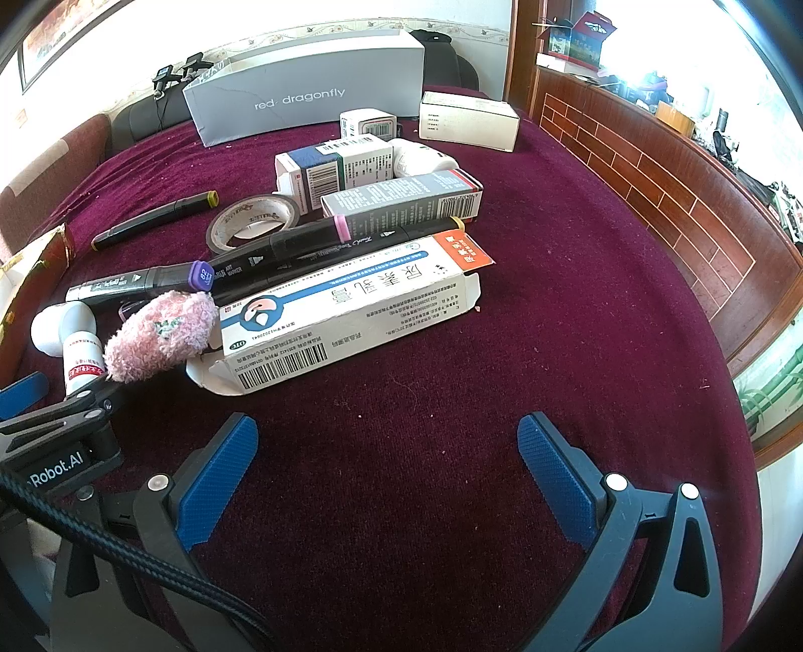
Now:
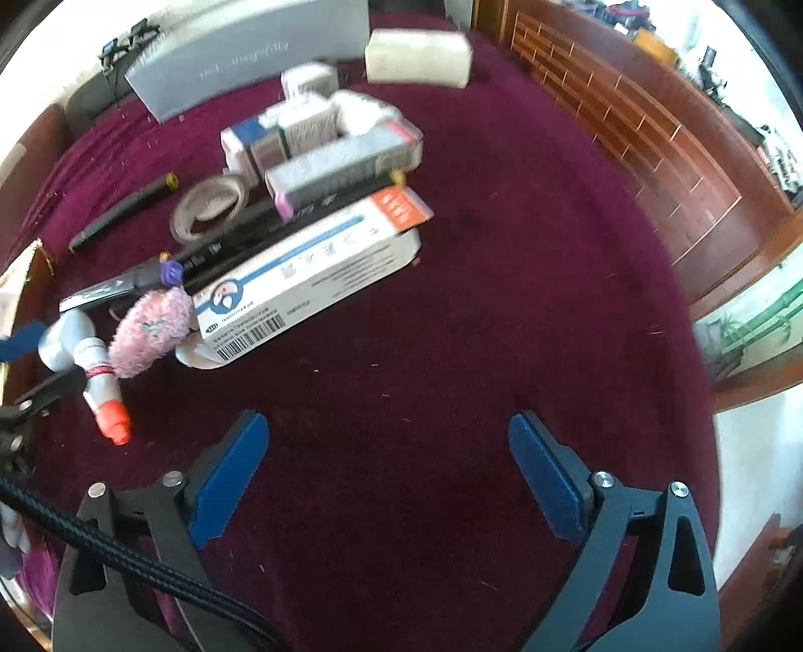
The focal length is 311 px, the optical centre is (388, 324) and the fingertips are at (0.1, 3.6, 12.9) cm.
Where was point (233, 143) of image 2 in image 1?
[289, 165]
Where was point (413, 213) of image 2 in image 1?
[479, 256]
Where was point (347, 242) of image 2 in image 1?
[410, 275]
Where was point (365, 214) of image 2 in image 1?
[428, 251]
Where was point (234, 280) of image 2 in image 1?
[273, 297]
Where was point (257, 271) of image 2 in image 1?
[303, 291]
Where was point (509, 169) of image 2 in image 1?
[559, 229]
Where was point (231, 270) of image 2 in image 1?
[271, 287]
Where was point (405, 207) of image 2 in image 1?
[470, 250]
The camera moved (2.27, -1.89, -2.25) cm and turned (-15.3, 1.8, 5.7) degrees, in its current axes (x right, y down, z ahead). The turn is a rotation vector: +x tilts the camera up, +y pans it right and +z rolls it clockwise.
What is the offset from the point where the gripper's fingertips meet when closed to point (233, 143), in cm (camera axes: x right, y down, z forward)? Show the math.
Same point in image 1: (289, 165)
Lens distortion: too large to triangulate
Estimated depth ≈ 16.5 cm
Right of the camera ≈ -10.5 cm
Down from the camera ≈ -12.3 cm
From the fingertips = (right, down, depth) - fingertips = (-10.5, -12.3, 16.5) - (0.1, 3.6, 12.9) = (-10.6, -15.9, 3.6) cm
Would closing now pinch that exact spot? no
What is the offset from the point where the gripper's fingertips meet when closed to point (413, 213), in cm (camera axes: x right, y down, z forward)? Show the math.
Same point in image 1: (479, 256)
Lens distortion: small
Corrected for the turn = (479, 256) rotated by (15.3, -1.8, -5.7) degrees = (465, 153)
Disparity in y = 153 - 213 = -60 px
Pixels from centre = 153 - 324 = -171 px
Depth = (focal length × move down - pixels from centre × move ahead) / disparity = (311 × (-1.89) - (-171) × (-2.25)) / (-60) = (-587.79 - 384.75) / (-60) = -972.54 / (-60) = 16.2 cm
Right of the camera ≈ 1.4 cm
Down from the camera ≈ -6.1 cm
From the fingertips = (right, down, depth) - fingertips = (1.4, -6.1, 16.2) - (0.1, 3.6, 12.9) = (1.3, -9.7, 3.3) cm
Would closing now pinch that exact spot? no
